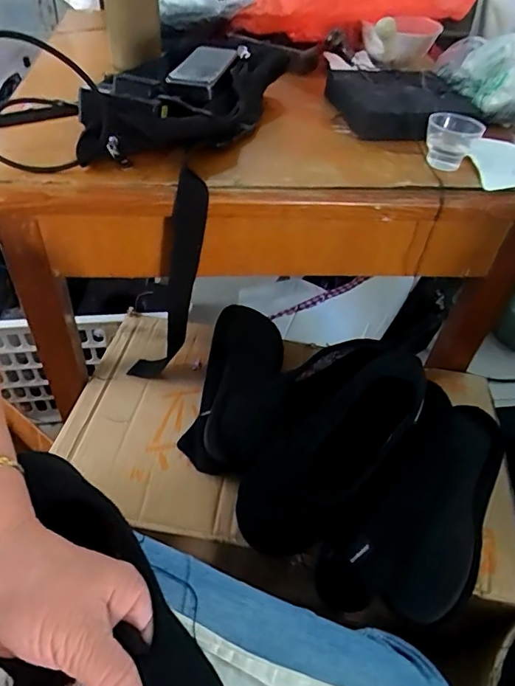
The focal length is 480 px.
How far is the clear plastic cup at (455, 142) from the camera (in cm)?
50.9
